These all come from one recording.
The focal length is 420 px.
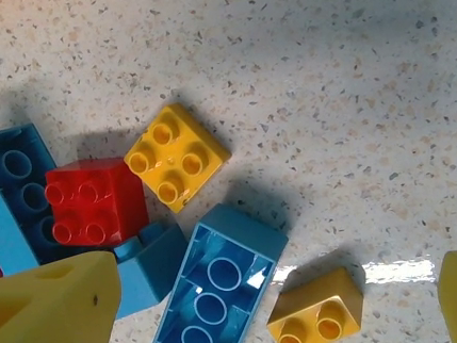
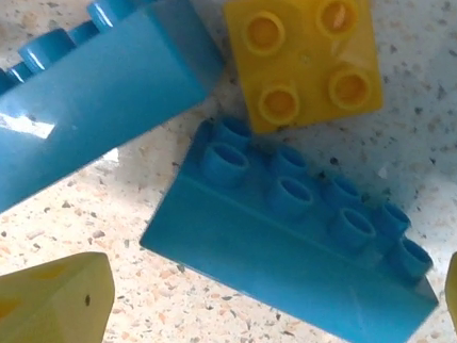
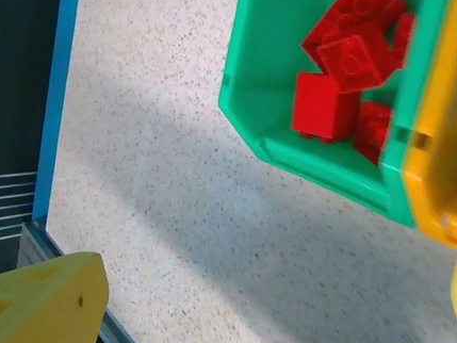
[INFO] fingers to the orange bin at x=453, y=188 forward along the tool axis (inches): 4.0
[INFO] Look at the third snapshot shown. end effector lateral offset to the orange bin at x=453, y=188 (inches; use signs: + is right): 3.5
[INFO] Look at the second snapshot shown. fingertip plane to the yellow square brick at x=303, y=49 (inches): 0.9
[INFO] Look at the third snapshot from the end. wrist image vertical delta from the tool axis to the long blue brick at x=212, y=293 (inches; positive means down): 2.1
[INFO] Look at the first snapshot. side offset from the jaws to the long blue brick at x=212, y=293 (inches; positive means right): -0.9
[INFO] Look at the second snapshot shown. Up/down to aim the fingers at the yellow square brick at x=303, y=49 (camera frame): up
